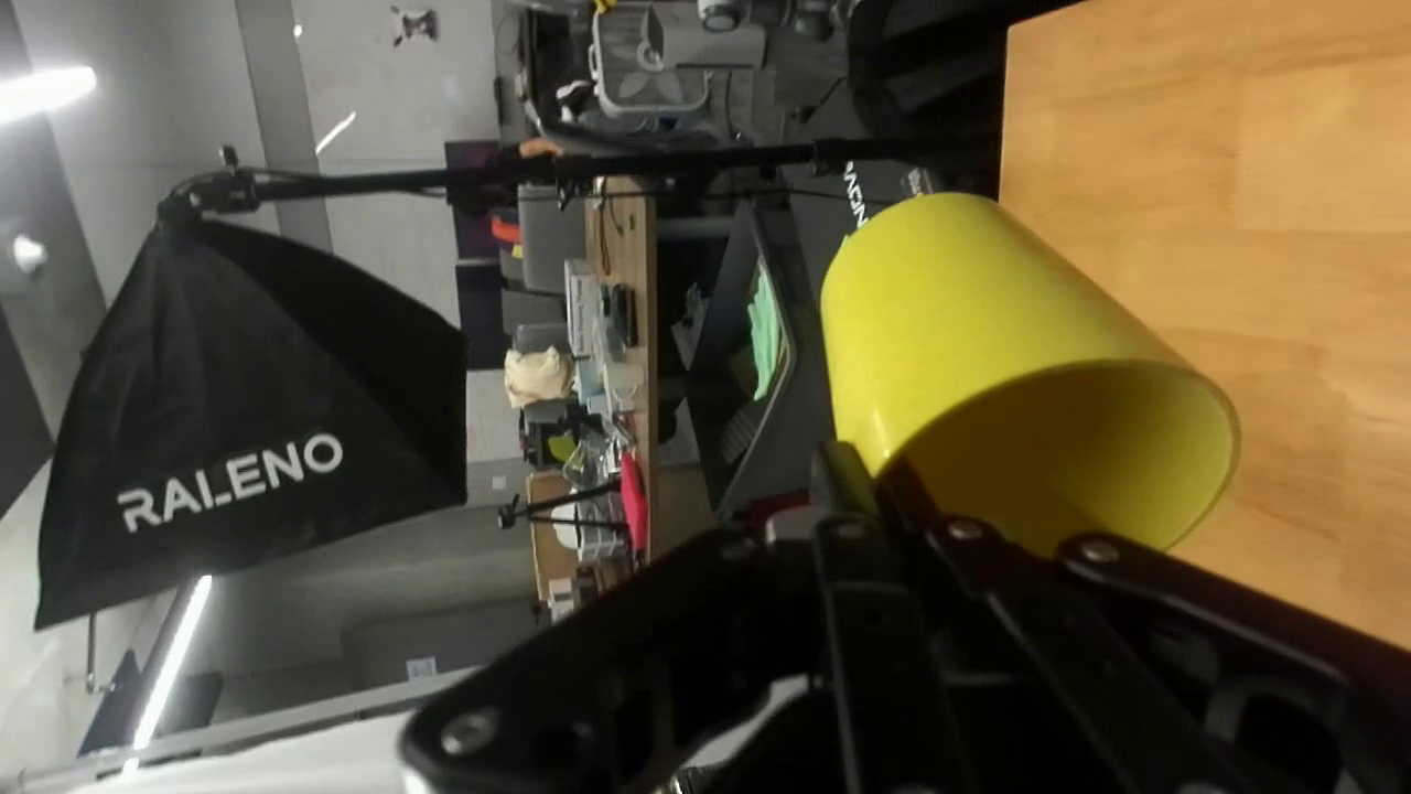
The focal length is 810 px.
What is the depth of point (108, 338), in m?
0.75
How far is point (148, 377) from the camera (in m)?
0.75
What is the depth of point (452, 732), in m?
0.09
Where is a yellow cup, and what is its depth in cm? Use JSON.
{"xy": [1133, 428], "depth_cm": 17.9}
